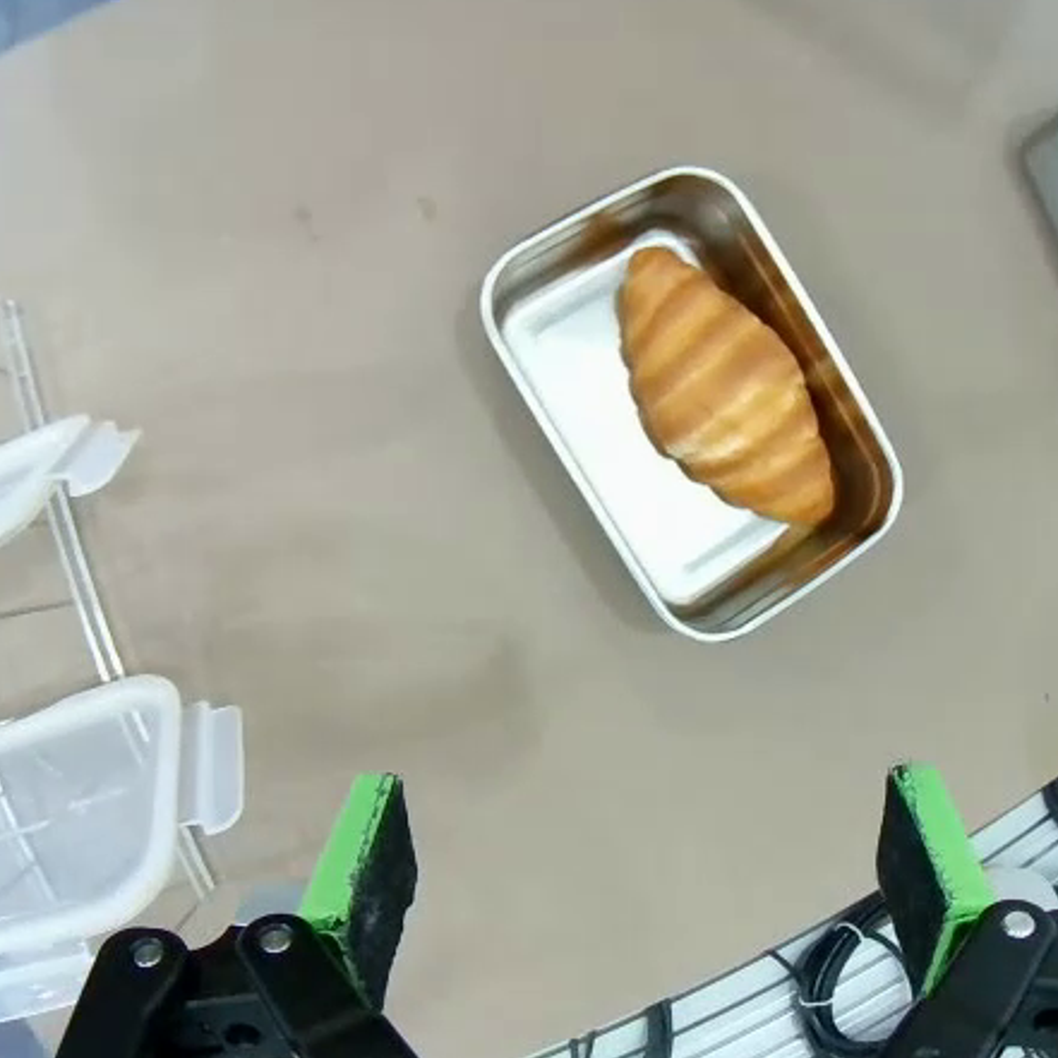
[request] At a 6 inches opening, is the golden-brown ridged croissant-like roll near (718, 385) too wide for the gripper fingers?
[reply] No.
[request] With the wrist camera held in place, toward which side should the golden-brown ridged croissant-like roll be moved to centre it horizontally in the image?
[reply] Left.
